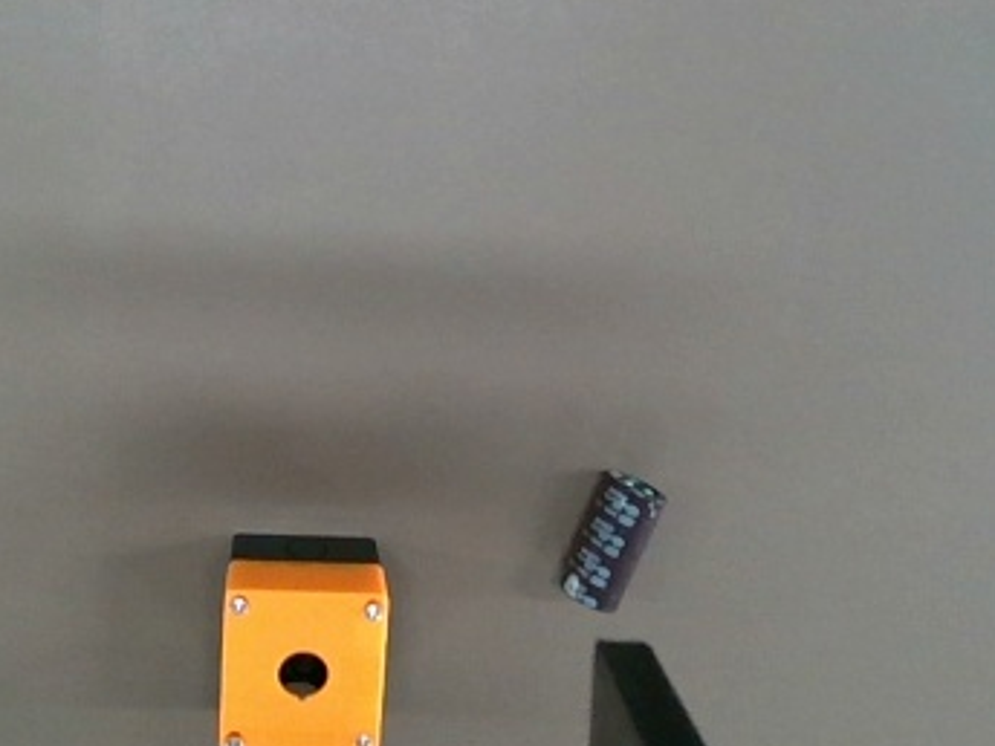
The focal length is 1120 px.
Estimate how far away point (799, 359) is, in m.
0.544
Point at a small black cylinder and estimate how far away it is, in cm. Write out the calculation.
Location: (614, 542)
Edges: (583, 606), (636, 478)
Apparent span = sqrt((636 - 583)^2 + (606 - 478)^2) = 139 px
Real span: about 6.6 cm
Depth = focal length * real span / apparent span = 1120 * 6.6 / 139 = 53.2 cm
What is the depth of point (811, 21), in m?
0.515
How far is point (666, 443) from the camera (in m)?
0.548
